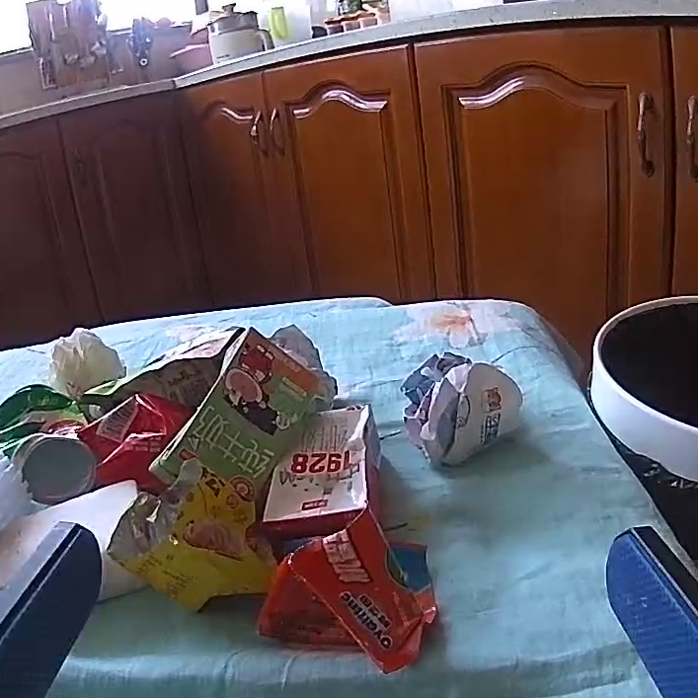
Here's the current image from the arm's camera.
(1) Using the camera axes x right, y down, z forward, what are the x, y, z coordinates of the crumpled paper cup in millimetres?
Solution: [56, 29, 303]
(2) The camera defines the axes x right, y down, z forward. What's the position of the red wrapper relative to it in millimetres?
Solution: [-1, 79, 196]
